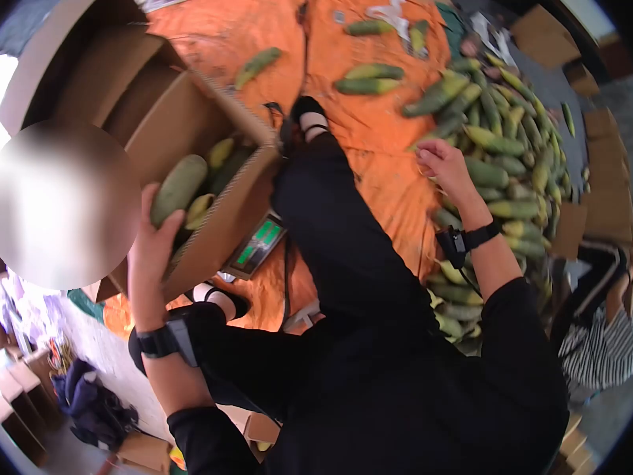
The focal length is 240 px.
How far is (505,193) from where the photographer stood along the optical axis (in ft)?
1.922

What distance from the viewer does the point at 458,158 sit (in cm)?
34.1

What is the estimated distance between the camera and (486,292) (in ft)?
1.012

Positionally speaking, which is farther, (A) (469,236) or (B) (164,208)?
(A) (469,236)

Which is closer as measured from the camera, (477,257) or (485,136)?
(477,257)

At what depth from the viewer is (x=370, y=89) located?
0.667 metres

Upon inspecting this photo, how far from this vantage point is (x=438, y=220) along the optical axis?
717mm

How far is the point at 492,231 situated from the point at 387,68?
24.34 inches

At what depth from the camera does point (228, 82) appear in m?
0.644

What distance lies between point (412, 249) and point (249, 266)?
503 millimetres

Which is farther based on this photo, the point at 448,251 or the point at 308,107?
the point at 308,107

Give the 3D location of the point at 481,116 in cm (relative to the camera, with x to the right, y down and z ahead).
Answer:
(60.2, -43.2, 65.0)

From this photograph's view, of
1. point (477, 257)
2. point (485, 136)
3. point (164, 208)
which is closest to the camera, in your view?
point (164, 208)

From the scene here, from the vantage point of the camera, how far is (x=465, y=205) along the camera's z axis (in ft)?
1.054

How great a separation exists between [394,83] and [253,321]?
0.918 m

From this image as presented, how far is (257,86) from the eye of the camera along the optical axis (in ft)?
2.129

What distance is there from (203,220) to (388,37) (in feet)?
3.081

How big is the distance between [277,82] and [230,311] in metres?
0.695

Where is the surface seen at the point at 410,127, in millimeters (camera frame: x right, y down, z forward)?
(318, -366, 715)

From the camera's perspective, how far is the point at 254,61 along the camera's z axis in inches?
24.99

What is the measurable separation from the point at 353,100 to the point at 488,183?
489 millimetres

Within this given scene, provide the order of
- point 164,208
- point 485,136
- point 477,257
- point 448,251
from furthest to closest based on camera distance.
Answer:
point 485,136 > point 448,251 > point 477,257 > point 164,208

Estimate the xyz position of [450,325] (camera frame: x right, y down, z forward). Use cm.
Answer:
(41.9, 27.1, 64.0)
